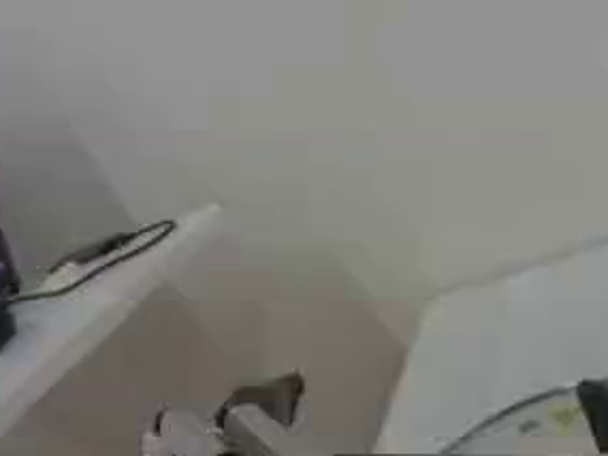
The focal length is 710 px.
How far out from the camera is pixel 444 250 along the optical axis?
0.762 m

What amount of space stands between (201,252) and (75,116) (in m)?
0.214

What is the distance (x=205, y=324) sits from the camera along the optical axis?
3.021 feet

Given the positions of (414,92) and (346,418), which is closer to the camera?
(414,92)

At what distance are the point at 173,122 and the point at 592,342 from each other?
511 mm

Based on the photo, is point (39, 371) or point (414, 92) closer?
point (39, 371)

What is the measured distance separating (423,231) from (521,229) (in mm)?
107

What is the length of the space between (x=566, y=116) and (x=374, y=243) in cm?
25.5

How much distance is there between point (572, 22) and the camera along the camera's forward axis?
0.622m

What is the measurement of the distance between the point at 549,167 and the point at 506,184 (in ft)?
0.156

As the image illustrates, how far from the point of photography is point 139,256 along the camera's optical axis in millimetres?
638

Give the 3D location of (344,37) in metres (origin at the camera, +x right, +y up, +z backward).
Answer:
(0.043, 0.193, -0.709)

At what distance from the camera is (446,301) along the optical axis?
0.758m

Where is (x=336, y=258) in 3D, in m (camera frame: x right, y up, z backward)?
(0.039, -0.036, -0.816)

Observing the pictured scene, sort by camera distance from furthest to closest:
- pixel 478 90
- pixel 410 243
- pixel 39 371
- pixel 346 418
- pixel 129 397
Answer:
1. pixel 129 397
2. pixel 346 418
3. pixel 410 243
4. pixel 478 90
5. pixel 39 371

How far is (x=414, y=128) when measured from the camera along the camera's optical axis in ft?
2.362

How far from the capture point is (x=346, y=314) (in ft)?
2.758

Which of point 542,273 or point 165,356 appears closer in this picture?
point 542,273

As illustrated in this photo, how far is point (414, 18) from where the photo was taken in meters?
0.675

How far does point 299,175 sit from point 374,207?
0.297 ft

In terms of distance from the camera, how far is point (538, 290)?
671 millimetres

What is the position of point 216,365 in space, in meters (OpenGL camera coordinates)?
(-0.109, -0.178, -0.941)

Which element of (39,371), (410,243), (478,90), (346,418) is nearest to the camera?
(39,371)
